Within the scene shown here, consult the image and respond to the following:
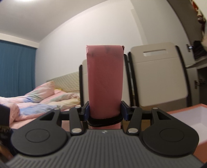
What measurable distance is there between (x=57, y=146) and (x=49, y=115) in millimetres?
41

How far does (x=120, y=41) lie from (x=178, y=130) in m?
1.597

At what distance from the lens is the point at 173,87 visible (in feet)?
1.369

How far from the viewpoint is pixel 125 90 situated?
0.527 metres

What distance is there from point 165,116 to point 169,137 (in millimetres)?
32

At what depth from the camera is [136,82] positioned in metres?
0.481

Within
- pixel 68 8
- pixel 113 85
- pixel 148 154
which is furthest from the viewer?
pixel 68 8

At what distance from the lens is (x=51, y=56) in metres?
2.238

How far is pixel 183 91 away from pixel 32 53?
381.0 cm

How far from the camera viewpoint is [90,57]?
9.5 centimetres

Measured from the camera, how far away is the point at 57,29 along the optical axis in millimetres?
2296

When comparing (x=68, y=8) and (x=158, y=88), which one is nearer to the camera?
(x=158, y=88)

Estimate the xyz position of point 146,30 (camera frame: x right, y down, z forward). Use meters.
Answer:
(0.324, -0.392, 0.637)

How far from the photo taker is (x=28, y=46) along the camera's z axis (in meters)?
2.413

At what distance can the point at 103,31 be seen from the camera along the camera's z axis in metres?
1.628

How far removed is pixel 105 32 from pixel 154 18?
1.146 m

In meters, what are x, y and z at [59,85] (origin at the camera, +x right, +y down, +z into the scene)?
(-0.949, 0.109, 1.844)

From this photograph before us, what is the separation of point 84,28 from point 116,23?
0.749 meters

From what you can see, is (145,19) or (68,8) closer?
(145,19)

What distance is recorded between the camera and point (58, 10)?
1.699 metres

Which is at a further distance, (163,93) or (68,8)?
(68,8)

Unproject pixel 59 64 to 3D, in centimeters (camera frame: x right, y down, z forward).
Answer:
(-105.9, -36.9, 205.3)

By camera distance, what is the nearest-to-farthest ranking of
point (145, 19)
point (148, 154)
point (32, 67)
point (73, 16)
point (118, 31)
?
1. point (148, 154)
2. point (145, 19)
3. point (118, 31)
4. point (73, 16)
5. point (32, 67)
